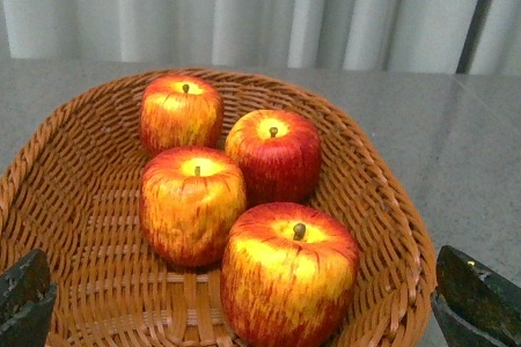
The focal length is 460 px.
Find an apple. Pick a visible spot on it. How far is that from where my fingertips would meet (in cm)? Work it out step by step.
Where the fingertips would meet: at (239, 240), depth ≈ 10.2 cm
Apple: at (290, 260), depth ≈ 20.3 cm
Ahead = object depth − fingertip depth = 20.3 − 10.2 = 10.1 cm
Right of the fingertips ≈ 3.2 cm
Down from the fingertips ≈ 2.7 cm
Straight-line distance = √(ahead² + right² + down²) = √(10.1² + 3.2² + 2.7²) = 10.9 cm
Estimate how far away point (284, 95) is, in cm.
41.2
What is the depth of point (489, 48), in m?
0.645
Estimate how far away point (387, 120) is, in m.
0.516
